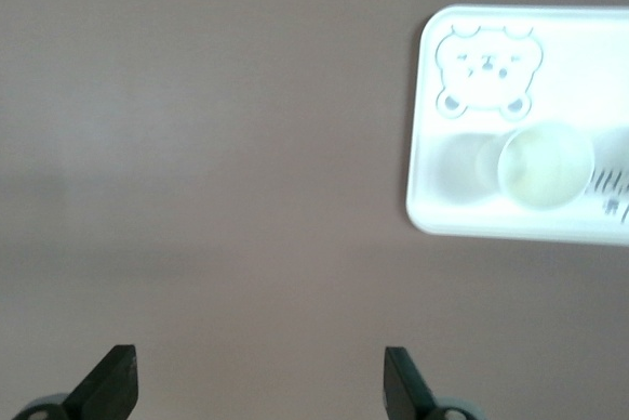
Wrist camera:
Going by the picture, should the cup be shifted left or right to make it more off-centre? right
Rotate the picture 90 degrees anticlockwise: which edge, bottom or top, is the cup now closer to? top
